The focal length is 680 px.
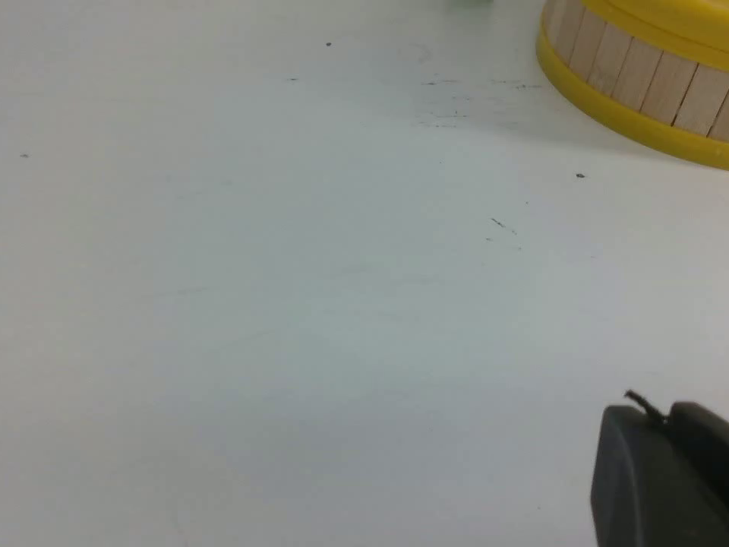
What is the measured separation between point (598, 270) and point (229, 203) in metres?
0.167

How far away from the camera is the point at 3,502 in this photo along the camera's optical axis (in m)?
0.211

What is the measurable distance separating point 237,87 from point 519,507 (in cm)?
27.3

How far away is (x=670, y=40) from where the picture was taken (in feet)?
1.087

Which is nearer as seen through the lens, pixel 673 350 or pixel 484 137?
pixel 673 350

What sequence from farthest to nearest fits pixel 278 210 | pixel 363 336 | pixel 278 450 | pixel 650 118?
pixel 650 118
pixel 278 210
pixel 363 336
pixel 278 450

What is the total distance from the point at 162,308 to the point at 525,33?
312mm

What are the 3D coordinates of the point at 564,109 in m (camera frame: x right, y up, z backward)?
(0.114, 0.093, -0.388)

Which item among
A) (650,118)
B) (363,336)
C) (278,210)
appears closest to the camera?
(363,336)

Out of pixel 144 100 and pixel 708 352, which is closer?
pixel 708 352

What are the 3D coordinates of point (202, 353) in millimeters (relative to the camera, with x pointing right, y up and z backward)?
(-59, -30, -254)

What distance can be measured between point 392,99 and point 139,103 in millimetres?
136

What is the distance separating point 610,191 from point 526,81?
106 mm

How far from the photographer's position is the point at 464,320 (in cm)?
27.2

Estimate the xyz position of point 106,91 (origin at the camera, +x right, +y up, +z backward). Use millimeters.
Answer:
(-137, 97, -374)

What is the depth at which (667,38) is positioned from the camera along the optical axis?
1.088 ft

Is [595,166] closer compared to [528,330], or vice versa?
[528,330]

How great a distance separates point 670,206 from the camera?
1.086 ft

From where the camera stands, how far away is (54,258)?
28.5cm

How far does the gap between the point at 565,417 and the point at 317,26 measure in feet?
1.006

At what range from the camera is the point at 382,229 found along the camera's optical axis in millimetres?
308

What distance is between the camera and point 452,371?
25.4 cm

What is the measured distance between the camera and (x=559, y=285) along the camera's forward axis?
289mm
